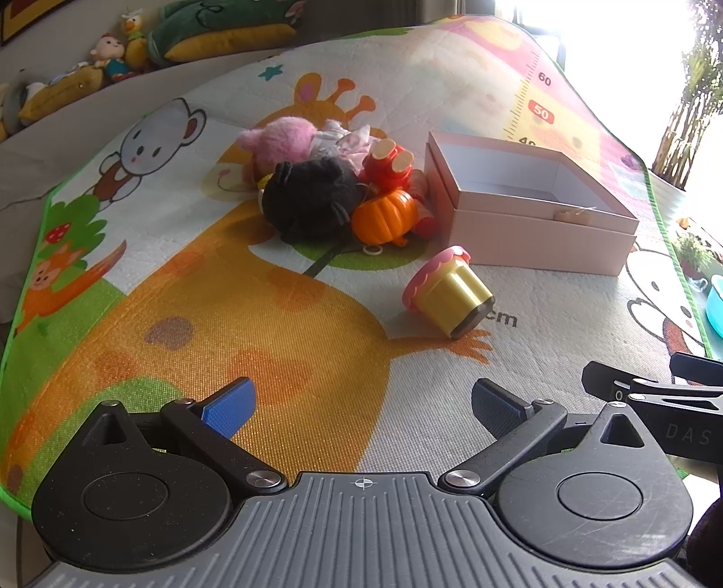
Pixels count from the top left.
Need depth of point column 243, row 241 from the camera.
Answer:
31.0 centimetres, roughly.
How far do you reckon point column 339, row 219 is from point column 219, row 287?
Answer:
About 11.3 centimetres, straight-line.
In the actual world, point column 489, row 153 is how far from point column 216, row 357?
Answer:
About 40.6 centimetres.
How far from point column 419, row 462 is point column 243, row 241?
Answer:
My estimate is 25.1 centimetres.
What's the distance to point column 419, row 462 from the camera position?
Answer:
It's 15.8 centimetres away.
